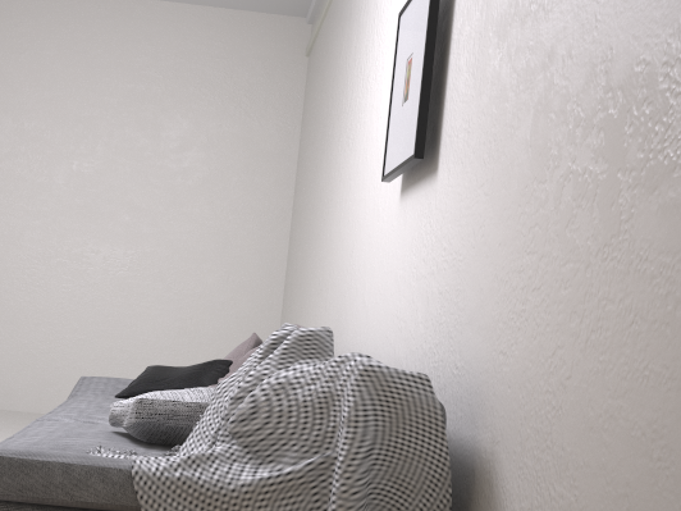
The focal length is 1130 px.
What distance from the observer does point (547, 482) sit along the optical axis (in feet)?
6.57

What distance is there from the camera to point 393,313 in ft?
12.3

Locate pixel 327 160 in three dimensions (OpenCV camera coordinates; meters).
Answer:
(-0.08, -0.54, 6.46)

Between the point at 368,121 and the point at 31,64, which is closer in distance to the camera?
the point at 368,121

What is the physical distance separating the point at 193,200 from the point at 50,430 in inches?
215

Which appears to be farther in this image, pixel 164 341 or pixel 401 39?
pixel 164 341

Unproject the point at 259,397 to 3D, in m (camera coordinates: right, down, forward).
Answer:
(-0.18, 0.31, 2.49)

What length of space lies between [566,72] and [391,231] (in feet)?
6.02

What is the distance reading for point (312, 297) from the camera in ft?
21.0

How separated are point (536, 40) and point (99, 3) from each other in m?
6.74

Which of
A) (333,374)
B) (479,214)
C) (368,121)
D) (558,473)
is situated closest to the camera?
(558,473)

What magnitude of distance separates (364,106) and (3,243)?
4.27m

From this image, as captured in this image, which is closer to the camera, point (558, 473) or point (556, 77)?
point (558, 473)

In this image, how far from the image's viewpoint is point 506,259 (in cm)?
244

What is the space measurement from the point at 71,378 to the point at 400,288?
5.29 metres

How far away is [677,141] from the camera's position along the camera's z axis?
5.33ft

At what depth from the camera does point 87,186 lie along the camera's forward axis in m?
8.50

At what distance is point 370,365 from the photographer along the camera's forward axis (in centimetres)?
243

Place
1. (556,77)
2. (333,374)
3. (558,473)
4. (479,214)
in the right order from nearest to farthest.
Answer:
1. (558,473)
2. (556,77)
3. (333,374)
4. (479,214)

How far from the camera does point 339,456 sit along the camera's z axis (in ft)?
7.65

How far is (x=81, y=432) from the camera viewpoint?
127 inches

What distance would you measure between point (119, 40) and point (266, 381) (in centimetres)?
654

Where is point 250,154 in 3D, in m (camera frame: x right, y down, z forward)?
(-0.69, -0.77, 8.67)
